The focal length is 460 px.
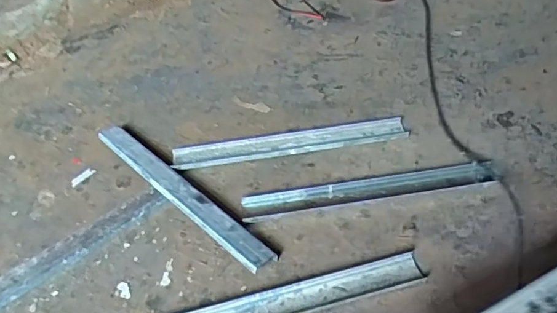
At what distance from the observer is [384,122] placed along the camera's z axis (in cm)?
74.1

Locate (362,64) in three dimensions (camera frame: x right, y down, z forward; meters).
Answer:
(0.155, -0.170, 0.849)

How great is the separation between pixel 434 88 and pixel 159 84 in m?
0.495

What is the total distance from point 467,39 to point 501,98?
0.170m

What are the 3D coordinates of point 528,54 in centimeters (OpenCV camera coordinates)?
(45.1, -18.4, 82.2)

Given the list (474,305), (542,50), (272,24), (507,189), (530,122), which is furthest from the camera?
(272,24)

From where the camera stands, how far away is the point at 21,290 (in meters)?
0.595

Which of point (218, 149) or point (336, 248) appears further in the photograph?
point (218, 149)

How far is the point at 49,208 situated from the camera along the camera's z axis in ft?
2.260

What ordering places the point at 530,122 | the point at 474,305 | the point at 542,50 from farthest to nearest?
1. the point at 542,50
2. the point at 530,122
3. the point at 474,305

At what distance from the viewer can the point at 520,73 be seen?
79.8 cm

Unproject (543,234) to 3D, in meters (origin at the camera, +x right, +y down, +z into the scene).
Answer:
(0.346, 0.102, 0.595)

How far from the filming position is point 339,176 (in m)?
0.689

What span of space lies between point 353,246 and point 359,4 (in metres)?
0.572

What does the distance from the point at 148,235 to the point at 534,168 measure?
0.565 meters

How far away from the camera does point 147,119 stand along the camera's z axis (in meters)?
0.795

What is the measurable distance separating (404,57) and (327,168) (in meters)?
0.303

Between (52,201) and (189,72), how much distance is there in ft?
1.098

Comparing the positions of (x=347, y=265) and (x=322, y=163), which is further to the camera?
(x=322, y=163)

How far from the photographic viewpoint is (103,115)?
811mm

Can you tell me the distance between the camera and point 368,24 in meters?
0.939

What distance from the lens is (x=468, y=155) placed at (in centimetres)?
68.6
